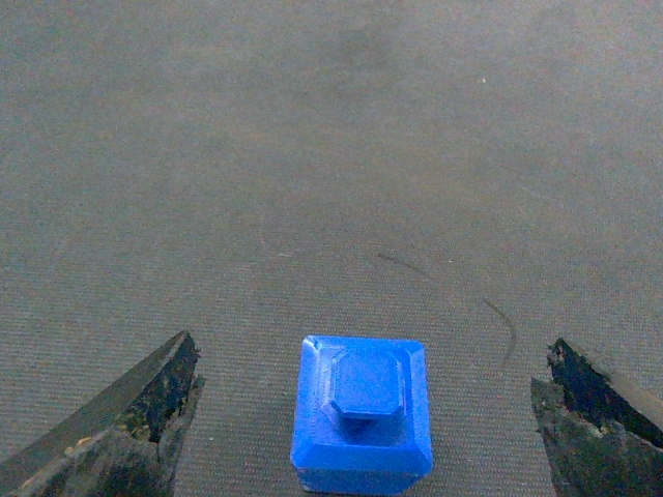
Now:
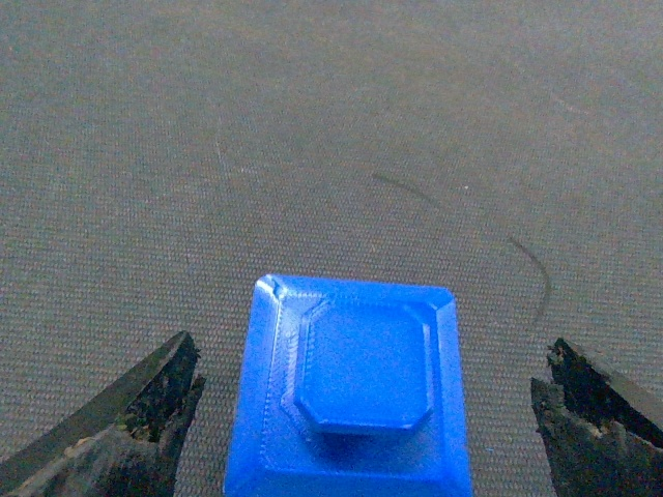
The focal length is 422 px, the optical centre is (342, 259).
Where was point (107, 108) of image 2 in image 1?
[179, 210]
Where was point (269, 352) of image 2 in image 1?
[314, 380]
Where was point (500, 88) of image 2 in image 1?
[477, 180]
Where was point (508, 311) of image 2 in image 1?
[482, 355]
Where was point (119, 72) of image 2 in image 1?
[186, 183]
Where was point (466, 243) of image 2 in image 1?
[450, 305]
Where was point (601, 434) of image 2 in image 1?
on the gripper
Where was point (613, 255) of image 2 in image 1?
[565, 310]
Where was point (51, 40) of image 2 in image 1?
[136, 161]
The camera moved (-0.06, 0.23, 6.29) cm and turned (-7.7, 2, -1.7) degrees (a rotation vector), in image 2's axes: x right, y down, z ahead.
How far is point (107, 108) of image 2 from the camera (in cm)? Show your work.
Same point in image 1: (179, 210)
Lens distortion: small
Corrected for the turn = (179, 210) rotated by (7.7, -2, 1.7) degrees = (160, 145)
Shift in x = 160 - 107 = 53 px
Pixels from centre = 160 - 342 = -182 px
Depth = (focal length * move right - pixels from centre * move ahead) / shift = (422 * (-0.06) - (-182) * 6.29) / 53 = (-25.32 - (-1144.78)) / 53 = 1119.46 / 53 = 21.1 cm
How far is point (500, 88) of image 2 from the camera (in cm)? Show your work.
Same point in image 1: (477, 180)
Lens distortion: small
Corrected for the turn = (477, 180) rotated by (7.7, -2, 1.7) degrees = (468, 125)
Shift in y = 125 - 88 = 37 px
Pixels from centre = 125 - 259 = -134 px
Depth = (focal length * move down - pixels from centre * move ahead) / shift = (422 * 0.23 - (-134) * 6.29) / 37 = (97.06 - (-842.86)) / 37 = 939.92 / 37 = 25.4 cm
